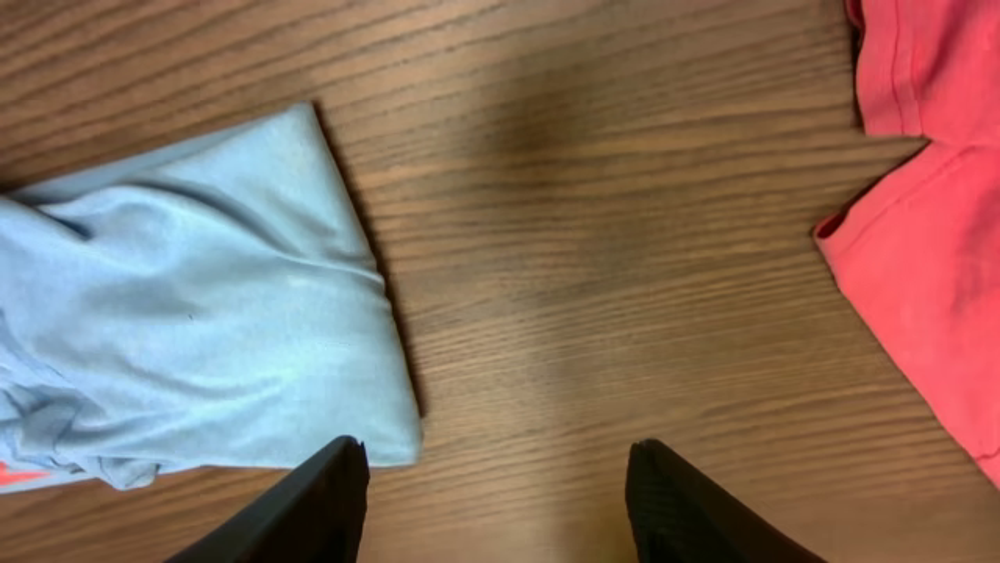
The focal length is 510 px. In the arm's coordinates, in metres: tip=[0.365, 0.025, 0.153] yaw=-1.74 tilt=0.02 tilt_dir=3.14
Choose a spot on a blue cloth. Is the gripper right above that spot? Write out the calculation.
Blue cloth: at (203, 352)
Spot straight below the gripper: (496, 204)
Error right in the picture ≈ -0.145 m
Error up in the picture ≈ -0.068 m
Picture right, in the arm's axes = (cos(yaw), sin(yaw)) = (cos(-1.74), sin(-1.74)) = (-0.168, -0.986)
Picture up, in the arm's axes = (-sin(yaw), cos(yaw)) = (0.986, -0.168)
Move = error right · picture right + error up · picture up = -0.145 · (-0.168, -0.986) + (-0.068) · (0.986, -0.168) = (-0.043, 0.154) m
Goal = tip + move = (0.365, 0.025) + (-0.043, 0.154) = (0.322, 0.179) m
Distance to move = √((-0.043)² + 0.154²) = 0.160 m
Lined up (within 0.02 m)? 0.160 ≥ 0.02, so no
